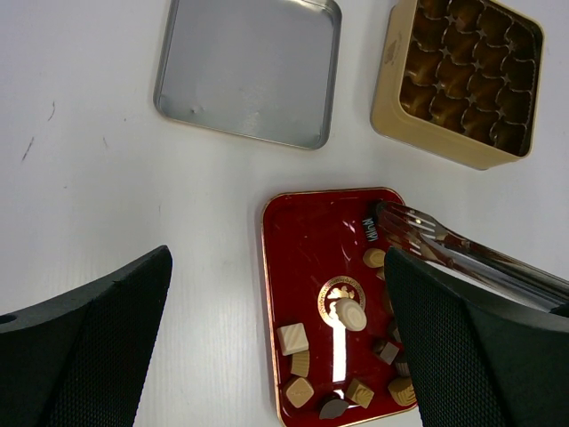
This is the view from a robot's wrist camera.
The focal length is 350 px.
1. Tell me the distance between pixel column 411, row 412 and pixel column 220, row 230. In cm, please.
29.0
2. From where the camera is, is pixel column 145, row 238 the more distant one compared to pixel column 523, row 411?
yes
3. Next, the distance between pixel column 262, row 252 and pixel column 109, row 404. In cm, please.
25.7
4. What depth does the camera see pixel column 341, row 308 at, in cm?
36.7
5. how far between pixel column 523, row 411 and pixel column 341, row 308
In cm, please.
30.4
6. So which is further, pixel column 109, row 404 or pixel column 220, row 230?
pixel column 220, row 230
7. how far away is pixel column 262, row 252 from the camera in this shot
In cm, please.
35.2
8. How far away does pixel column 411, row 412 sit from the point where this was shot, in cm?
38.4
